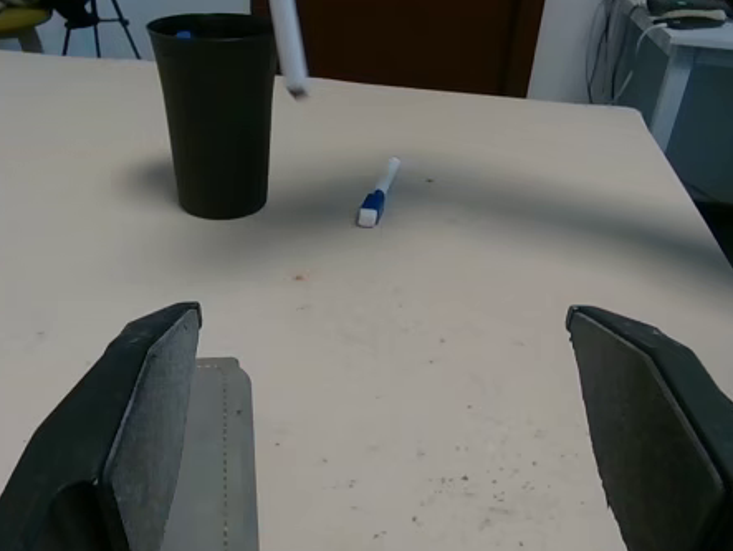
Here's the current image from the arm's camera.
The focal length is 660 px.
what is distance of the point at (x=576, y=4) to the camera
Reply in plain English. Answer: From the viewpoint of this photo, the point at (x=576, y=4) is 6.3 feet away.
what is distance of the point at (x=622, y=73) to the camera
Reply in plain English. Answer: From the viewpoint of this photo, the point at (x=622, y=73) is 5.9 feet away.
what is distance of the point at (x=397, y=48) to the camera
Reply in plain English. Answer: From the viewpoint of this photo, the point at (x=397, y=48) is 6.4 feet away.
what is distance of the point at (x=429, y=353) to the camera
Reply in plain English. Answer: From the viewpoint of this photo, the point at (x=429, y=353) is 1.0 feet away.
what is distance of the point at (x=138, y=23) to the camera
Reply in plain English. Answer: From the viewpoint of this photo, the point at (x=138, y=23) is 7.1 feet away.
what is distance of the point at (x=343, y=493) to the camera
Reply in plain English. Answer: From the viewpoint of this photo, the point at (x=343, y=493) is 0.8 feet away.
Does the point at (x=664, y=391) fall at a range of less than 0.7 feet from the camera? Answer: Yes
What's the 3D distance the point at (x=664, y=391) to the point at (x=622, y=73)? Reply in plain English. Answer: Straight-line distance, the point at (x=664, y=391) to the point at (x=622, y=73): 6.2 feet.
